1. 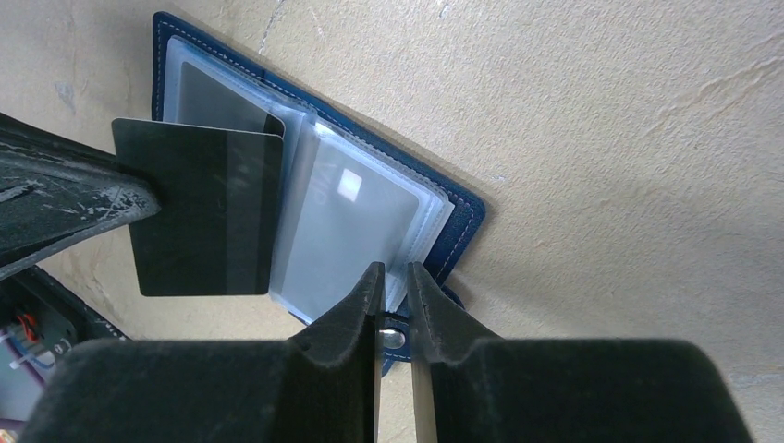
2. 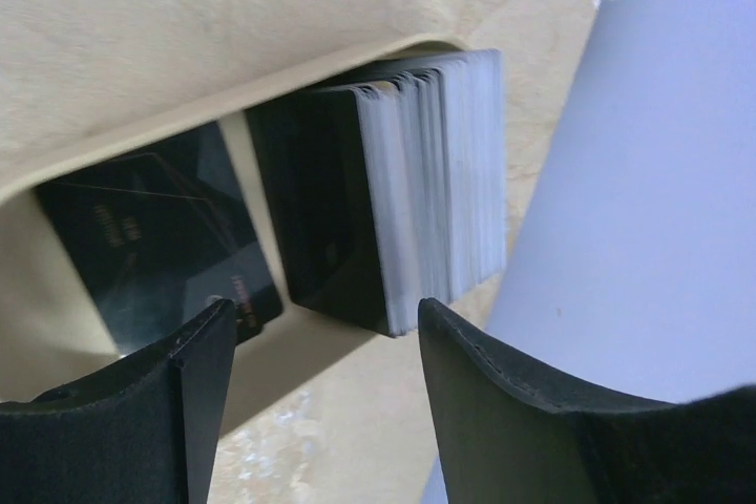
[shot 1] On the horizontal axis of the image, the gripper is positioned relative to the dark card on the right.
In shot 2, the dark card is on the left.
